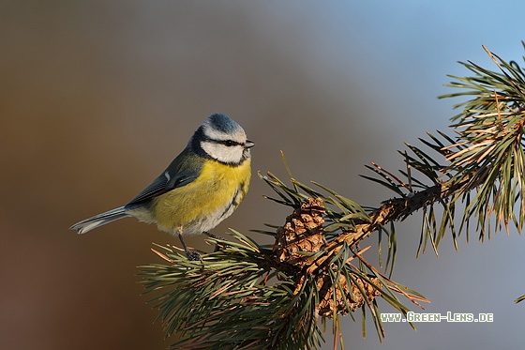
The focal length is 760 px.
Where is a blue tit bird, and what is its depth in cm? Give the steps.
Position in the image: (192, 185)
Edges: (78, 232), (252, 142)
Size in pixels = √((252 - 78)² + (232 - 142)²) = 196 px
Physical size ≈ 10.3 cm
Depth = focal length × physical size / size in pixels = 760 × 10.3 / 196 = 39.9 cm
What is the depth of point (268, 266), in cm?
27.2
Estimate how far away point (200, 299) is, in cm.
27.4
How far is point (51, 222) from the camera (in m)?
0.548
